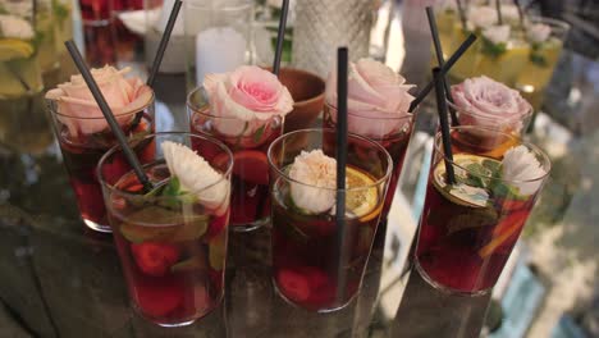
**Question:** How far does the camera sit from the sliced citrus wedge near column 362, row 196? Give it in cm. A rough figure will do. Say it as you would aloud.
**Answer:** Fifty-two centimetres

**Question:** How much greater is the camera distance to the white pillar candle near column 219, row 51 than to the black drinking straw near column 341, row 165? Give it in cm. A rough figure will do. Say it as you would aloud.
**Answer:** Twenty-nine centimetres

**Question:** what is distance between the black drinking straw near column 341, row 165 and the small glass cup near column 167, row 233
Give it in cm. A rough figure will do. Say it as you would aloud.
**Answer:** Eleven centimetres

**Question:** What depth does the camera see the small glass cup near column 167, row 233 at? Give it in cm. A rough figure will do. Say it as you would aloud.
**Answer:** Forty-nine centimetres

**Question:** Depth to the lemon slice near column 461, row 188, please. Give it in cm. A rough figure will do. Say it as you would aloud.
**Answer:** Fifty-five centimetres

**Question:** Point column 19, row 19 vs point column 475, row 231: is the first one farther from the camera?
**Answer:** Yes

